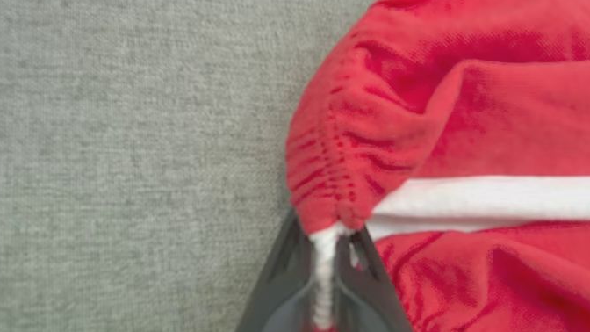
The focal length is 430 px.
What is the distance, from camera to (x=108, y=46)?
106mm

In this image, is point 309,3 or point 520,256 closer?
point 520,256

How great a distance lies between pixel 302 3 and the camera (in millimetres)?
131

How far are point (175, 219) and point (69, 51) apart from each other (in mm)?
47

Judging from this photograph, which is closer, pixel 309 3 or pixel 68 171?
pixel 68 171

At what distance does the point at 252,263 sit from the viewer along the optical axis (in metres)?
0.10

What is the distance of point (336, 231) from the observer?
0.09 metres

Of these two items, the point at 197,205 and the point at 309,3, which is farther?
the point at 309,3

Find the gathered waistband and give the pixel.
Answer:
[332,172]

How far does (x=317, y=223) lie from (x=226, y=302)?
27 mm

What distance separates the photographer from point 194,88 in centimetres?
10.8

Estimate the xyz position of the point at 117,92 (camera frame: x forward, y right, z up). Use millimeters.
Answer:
(102, -41, 17)

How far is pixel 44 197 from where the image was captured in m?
0.09

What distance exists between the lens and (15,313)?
3.11 inches

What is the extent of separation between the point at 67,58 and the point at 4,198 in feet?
0.12

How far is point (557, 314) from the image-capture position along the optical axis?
0.334 feet

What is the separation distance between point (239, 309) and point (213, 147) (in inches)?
1.50

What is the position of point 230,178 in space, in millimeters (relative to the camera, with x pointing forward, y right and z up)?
(102, -15, -3)
